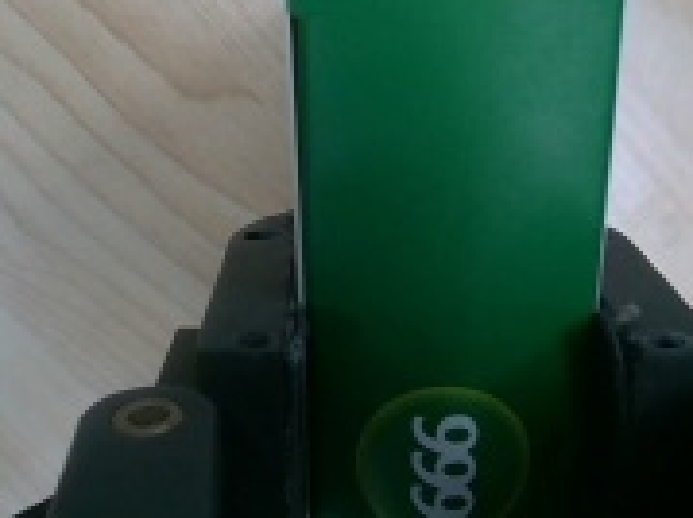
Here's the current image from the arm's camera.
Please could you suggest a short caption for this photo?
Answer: Green box between dark gripper jaws
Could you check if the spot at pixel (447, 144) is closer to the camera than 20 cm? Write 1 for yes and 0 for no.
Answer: 1
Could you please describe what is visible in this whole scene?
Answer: A green box with pale characters inside a lighter green circle sits between the dark jaws of a gripper. Behind it is a light surface with a wood-grain pattern. The image is somewhat blurry, and the lower part is darker than the top.
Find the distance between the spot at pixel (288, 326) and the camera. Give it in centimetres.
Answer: 8.5 cm
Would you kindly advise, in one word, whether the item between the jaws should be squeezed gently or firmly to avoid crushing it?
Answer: Gently
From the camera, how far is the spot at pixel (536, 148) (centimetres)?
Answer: 8.1 cm
